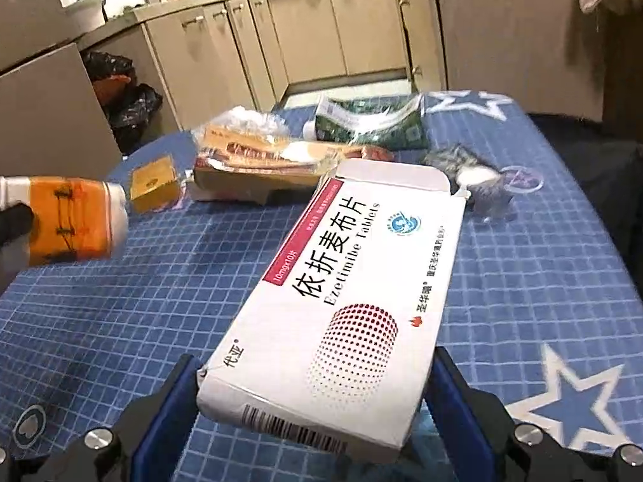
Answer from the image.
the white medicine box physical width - 6.0 centimetres
